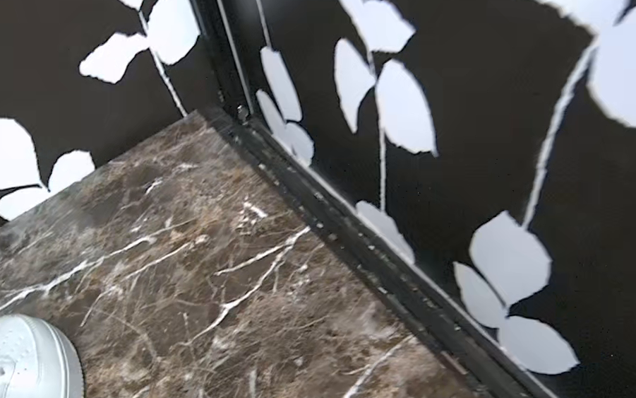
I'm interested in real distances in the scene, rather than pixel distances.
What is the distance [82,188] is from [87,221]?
0.065 metres

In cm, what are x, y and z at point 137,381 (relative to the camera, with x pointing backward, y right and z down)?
(-45.2, -18.0, 17.0)

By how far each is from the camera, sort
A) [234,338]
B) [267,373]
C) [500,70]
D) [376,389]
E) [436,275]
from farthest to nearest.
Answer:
[436,275] > [234,338] > [267,373] > [376,389] > [500,70]

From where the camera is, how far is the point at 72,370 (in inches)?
17.02

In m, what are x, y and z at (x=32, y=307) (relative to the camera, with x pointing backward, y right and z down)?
(-0.535, -0.328, 0.118)

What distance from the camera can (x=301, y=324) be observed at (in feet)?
1.527

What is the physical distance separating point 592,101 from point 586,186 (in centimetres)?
5.3

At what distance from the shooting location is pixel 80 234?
1.970 feet

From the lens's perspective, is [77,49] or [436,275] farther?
[77,49]

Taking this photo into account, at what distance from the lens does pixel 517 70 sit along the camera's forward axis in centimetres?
31.1

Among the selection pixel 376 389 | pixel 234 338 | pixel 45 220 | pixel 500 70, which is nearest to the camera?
pixel 500 70

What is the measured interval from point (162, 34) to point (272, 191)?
257 millimetres

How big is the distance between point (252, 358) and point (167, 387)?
0.087 metres

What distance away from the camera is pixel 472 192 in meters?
0.401

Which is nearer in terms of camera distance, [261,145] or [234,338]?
[234,338]

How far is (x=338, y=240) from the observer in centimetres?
54.9

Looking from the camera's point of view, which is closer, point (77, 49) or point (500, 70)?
point (500, 70)

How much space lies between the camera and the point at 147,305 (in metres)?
0.512

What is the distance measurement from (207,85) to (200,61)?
0.112 feet

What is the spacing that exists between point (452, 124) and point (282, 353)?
245 millimetres

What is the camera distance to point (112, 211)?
619 millimetres

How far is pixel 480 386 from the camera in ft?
1.338

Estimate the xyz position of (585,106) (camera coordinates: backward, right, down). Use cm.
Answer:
(-28.1, 15.1, -4.6)
